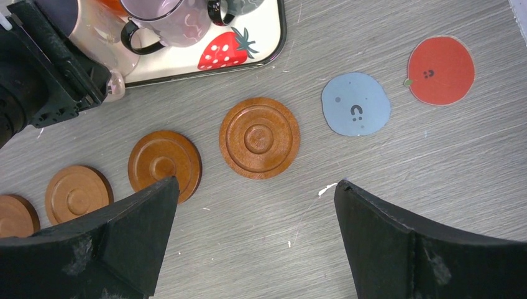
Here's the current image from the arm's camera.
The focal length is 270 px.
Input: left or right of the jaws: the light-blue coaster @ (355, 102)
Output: Right!
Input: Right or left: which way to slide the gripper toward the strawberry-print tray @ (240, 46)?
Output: Confirmed: left.
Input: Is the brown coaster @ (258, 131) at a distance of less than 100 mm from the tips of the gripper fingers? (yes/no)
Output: no
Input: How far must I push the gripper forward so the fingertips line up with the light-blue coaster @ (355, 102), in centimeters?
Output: That'd be 19.3 cm.
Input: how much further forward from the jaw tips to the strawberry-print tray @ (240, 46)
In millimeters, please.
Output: Roughly 270 mm ahead of the tips.
